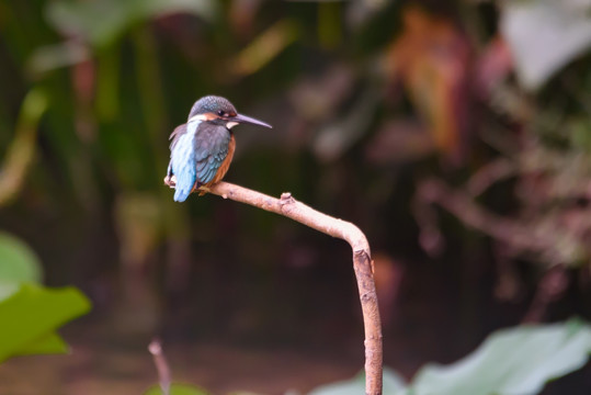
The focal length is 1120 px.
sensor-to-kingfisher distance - 106.3cm.
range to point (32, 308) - 150.0cm.
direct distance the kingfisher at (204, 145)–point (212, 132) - 1.5cm.
